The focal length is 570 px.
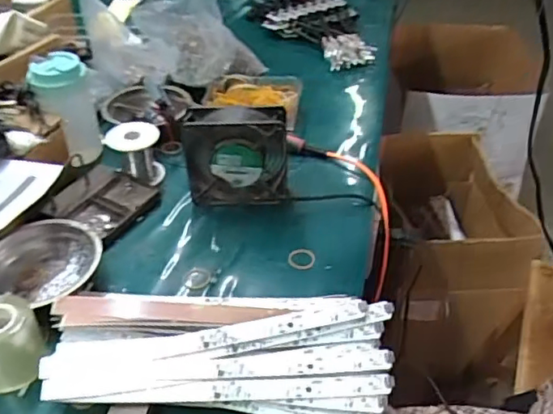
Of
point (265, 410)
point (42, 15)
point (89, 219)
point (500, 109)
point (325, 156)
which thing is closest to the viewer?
point (265, 410)

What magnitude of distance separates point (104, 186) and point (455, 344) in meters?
0.801

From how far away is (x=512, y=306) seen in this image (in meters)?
1.150

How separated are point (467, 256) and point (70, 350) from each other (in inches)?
30.53

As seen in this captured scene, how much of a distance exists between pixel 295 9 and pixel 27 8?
545 millimetres

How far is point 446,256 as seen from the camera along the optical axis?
1.050 m

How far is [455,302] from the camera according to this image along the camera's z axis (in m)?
1.123

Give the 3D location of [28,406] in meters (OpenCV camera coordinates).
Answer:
(-0.217, 0.175, 0.497)

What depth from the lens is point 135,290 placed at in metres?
0.613

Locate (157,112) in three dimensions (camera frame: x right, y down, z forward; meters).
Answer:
(-0.178, -0.141, 0.851)

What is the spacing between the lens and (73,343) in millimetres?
504

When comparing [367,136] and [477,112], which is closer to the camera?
[367,136]

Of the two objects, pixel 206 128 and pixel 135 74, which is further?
pixel 135 74

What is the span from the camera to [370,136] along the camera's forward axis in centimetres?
85.1

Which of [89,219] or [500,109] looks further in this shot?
[500,109]

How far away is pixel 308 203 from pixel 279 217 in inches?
1.53

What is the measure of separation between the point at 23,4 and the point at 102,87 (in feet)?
1.368

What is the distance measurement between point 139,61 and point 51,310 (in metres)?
0.512

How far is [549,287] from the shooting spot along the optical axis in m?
0.900

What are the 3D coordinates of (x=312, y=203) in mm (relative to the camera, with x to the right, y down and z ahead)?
(44, -4, 704)

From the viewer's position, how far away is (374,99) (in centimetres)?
94.9

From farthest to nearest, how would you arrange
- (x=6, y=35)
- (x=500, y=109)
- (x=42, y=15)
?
(x=500, y=109), (x=42, y=15), (x=6, y=35)

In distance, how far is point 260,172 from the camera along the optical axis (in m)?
0.694
